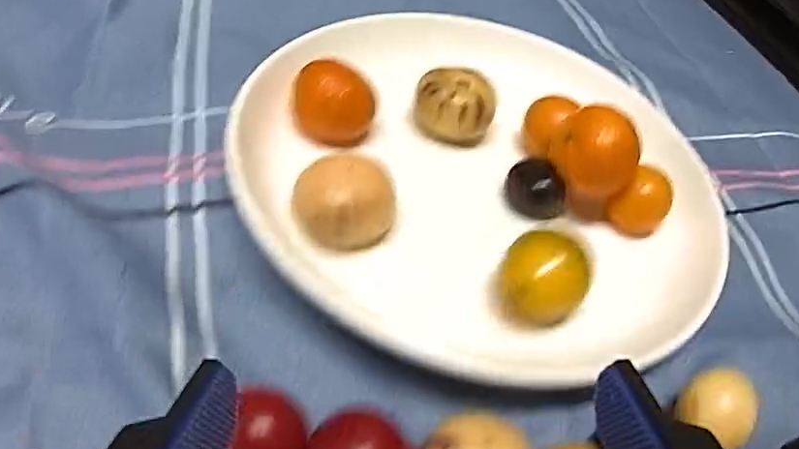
Input: in the photo, does the yellow-green fruit at pixel (545, 276) have to go down or up to get to the tan fruit at pixel (344, 203)?
Output: up
Input: With the yellow-green fruit at pixel (545, 276) as the goal, is the required motion of the tan fruit at pixel (344, 203) to the left or to the right in the image?
Output: right
Input: Is the tan fruit at pixel (344, 203) more than 2 cm wide?
Output: yes
Input: Is the yellow-green fruit at pixel (545, 276) broader than 6 cm?
Output: no
